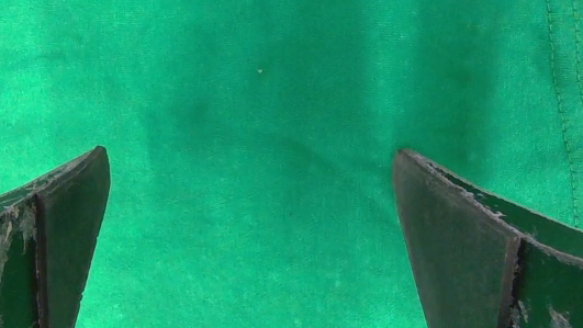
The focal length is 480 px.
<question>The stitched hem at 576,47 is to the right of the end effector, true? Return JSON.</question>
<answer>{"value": true}</answer>
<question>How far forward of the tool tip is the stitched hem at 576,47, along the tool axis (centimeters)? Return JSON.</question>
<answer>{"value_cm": 1.7}</answer>
